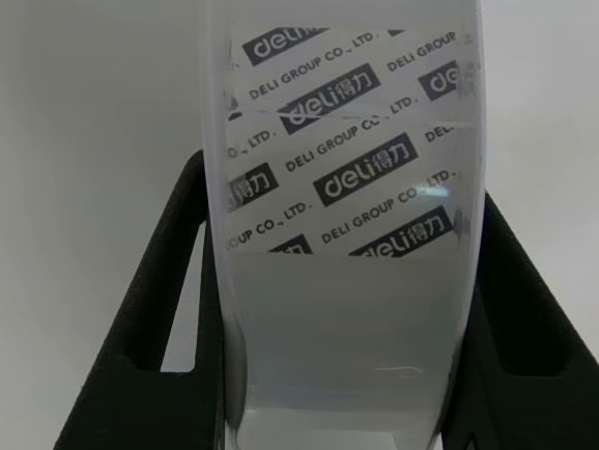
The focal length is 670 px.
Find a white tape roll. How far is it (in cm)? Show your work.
Pixel: (341, 36)
Endpoints: (206, 171), (482, 171)
Size in the image = 482 - 206 = 276 px
Physical size: about 3.3 cm
Depth = focal length * physical size / size in the image = 670 * 3.3 / 276 = 8.0 cm
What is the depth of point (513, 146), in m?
0.20
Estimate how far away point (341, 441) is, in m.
0.21
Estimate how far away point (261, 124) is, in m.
0.08
